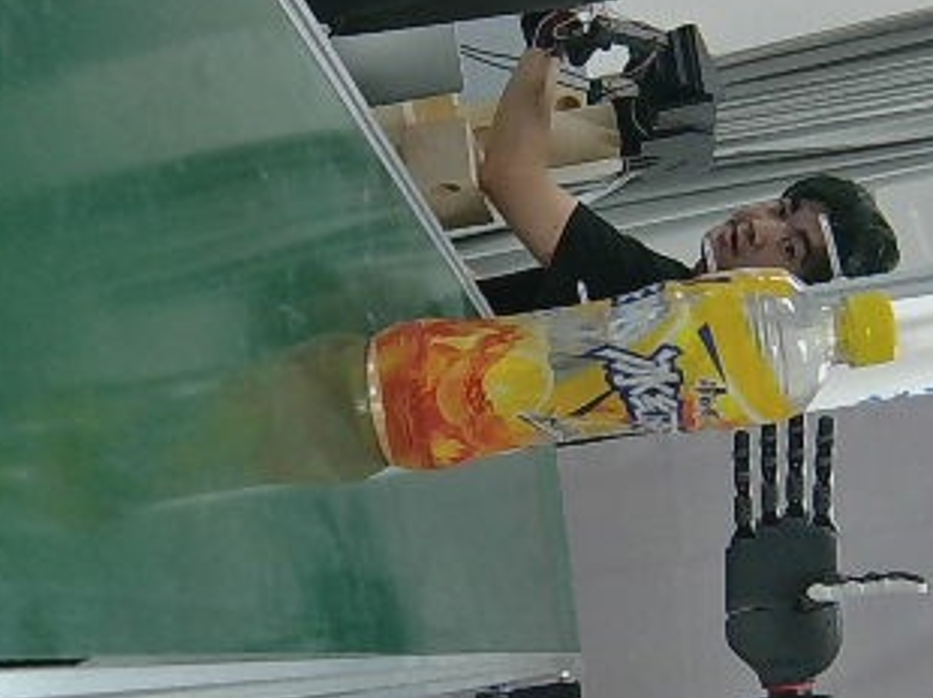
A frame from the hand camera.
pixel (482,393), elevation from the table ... 4.9 centimetres.
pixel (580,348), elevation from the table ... 9.3 centimetres.
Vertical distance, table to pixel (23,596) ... 0.0 centimetres.
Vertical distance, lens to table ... 12.0 centimetres.
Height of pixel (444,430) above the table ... 3.0 centimetres.
